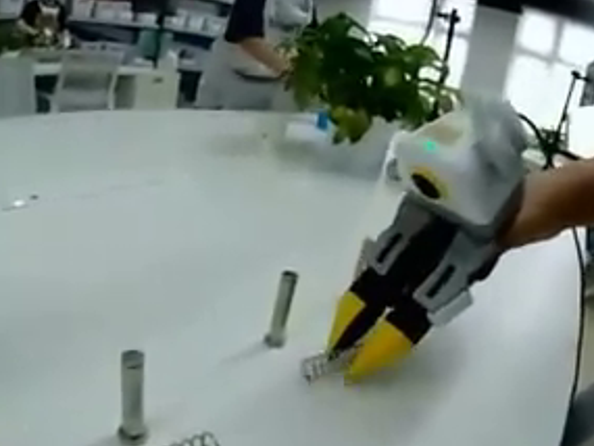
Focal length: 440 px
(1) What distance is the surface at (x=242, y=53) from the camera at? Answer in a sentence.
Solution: The camera sees the surface at (x=242, y=53) at a depth of 148.9 centimeters.
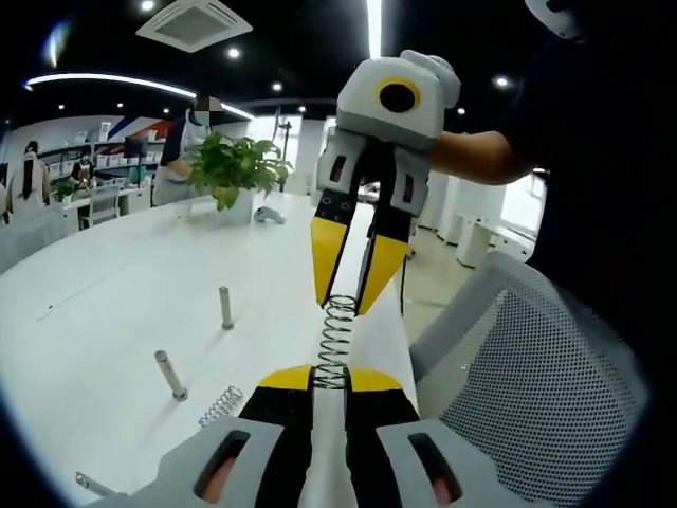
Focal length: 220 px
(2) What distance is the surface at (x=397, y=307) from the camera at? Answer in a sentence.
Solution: The camera sees the surface at (x=397, y=307) at a depth of 36.0 centimeters.
